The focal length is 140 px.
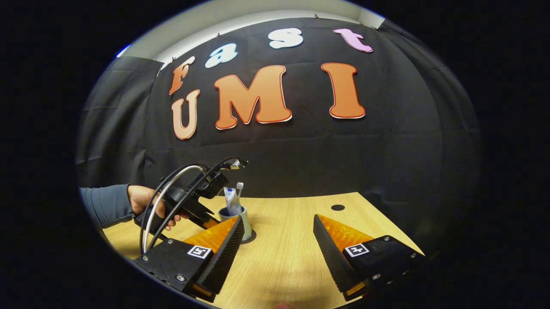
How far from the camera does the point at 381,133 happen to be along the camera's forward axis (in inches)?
16.58

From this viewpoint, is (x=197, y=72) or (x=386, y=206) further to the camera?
(x=197, y=72)

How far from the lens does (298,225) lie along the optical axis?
353 mm

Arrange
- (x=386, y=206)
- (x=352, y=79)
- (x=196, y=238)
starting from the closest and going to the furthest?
(x=196, y=238) → (x=352, y=79) → (x=386, y=206)

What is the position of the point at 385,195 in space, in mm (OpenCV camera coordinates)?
(506, 197, 470)

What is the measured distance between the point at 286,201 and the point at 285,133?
0.30 metres

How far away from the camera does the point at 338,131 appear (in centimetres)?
46.5

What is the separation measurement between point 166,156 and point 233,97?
652mm

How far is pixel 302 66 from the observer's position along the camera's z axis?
430mm

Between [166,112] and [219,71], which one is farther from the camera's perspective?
[166,112]

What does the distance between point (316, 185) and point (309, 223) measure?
0.21 metres

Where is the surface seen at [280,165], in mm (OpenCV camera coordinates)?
(18, 29, 545)

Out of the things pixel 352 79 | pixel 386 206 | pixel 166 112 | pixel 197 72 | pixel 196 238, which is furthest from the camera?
pixel 166 112

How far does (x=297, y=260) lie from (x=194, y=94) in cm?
87.0

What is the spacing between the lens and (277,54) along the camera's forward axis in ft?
1.43

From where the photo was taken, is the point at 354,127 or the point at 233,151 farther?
the point at 233,151

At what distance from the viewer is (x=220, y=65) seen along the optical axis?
0.50m

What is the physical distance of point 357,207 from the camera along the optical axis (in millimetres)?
391

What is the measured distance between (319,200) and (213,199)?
483 millimetres

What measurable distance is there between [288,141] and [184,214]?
432mm

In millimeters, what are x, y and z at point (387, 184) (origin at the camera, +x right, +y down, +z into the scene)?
(499, 131, 457)

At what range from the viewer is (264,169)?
22.22 inches

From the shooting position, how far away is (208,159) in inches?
24.41
